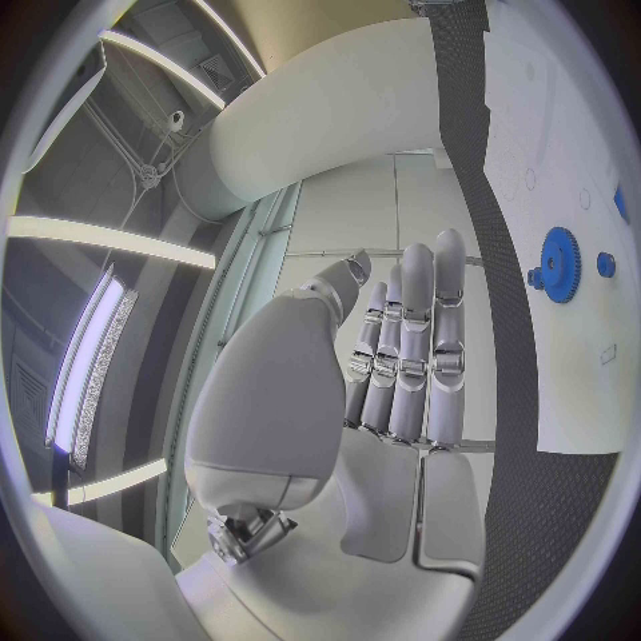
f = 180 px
Q: Find the real distance, not the image one, between the spot at pixel 293,275 and the spot at pixel 281,243. Answer in m. Digits only.
A: 0.63
Q: If you measured from the camera, would the spot at pixel 281,243 or the spot at pixel 345,221 be closer?
A: spot at pixel 345,221
Q: Depth reading at the spot at pixel 474,297 (m)? Digits only.
A: 0.93
Q: how far apart the spot at pixel 345,221 and the spot at pixel 474,297
Answer in m. Digits only.
A: 1.07
Q: The spot at pixel 287,199 vs the spot at pixel 210,301: how much deeper into the scene is the first (m)? Digits only.
A: 0.36
Q: How far from the camera would you say the spot at pixel 293,275 is (m)? Digits only.
A: 1.42
Q: How far apart are the spot at pixel 287,199 and the spot at pixel 210,301 in real space, point to point (m)? Digits only.
A: 1.34
Q: Checking: how far is the spot at pixel 180,452 from my camera right now (m)? Digits only.
A: 1.38
